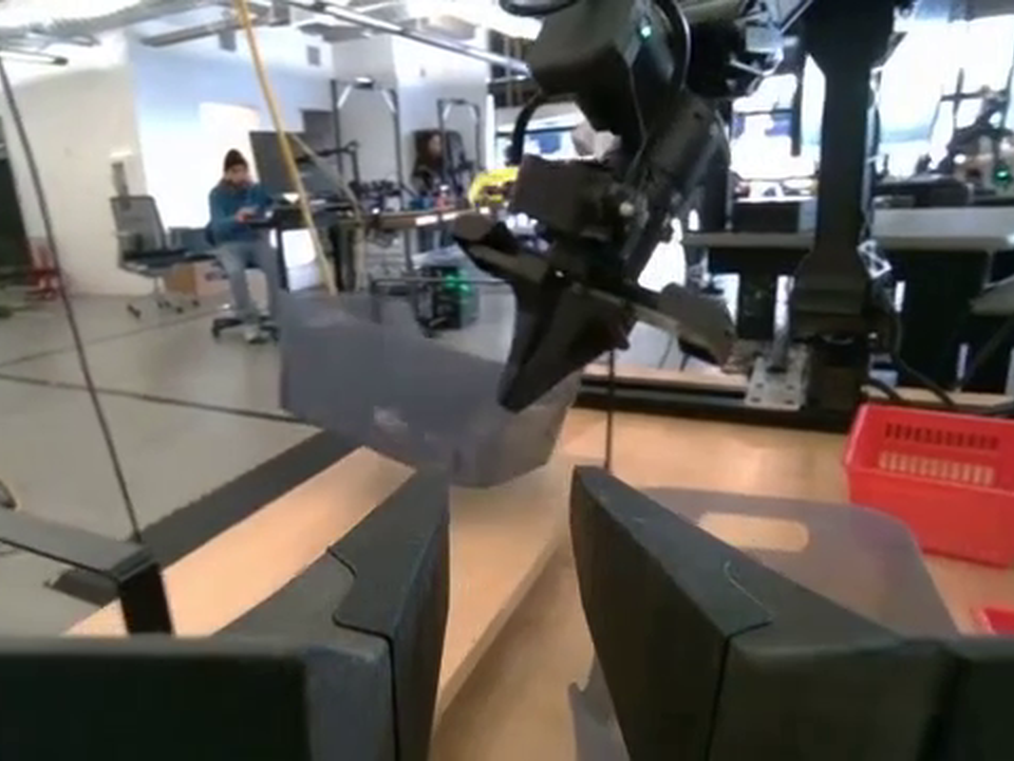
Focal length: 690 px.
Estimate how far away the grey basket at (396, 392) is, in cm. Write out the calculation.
True size ≈ 19.4 cm
Edges: (282, 328), (553, 447)
Apparent size = √((553 - 282)² + (447 - 328)²) = 296 px
Depth = focal length × true size / apparent size = 690 × 19.4 / 296 = 45.2 cm
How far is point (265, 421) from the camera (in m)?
3.436
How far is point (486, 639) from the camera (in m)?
0.342
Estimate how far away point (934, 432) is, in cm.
55.9
